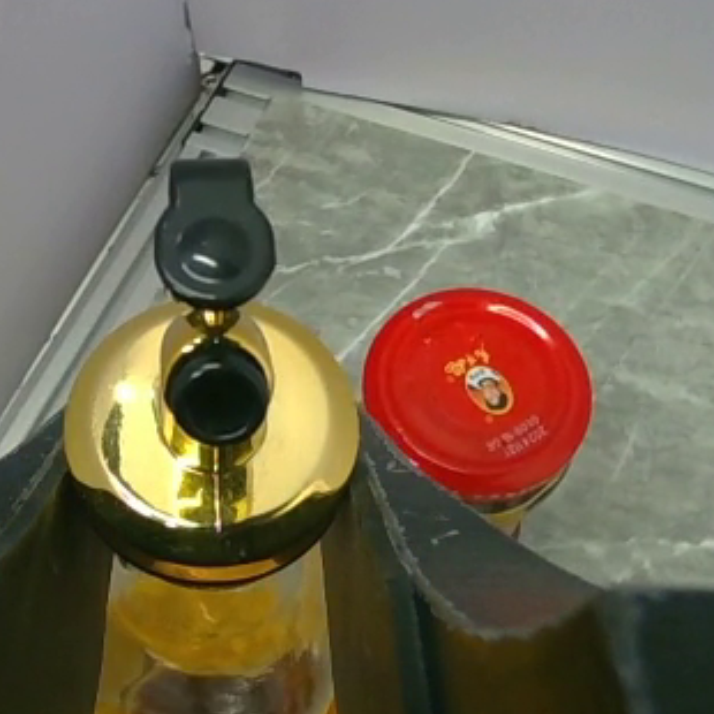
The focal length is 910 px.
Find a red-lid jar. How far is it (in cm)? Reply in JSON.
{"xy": [477, 383], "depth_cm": 26.1}
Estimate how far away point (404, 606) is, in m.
0.068
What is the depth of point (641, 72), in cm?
43.1
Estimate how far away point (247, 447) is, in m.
0.112
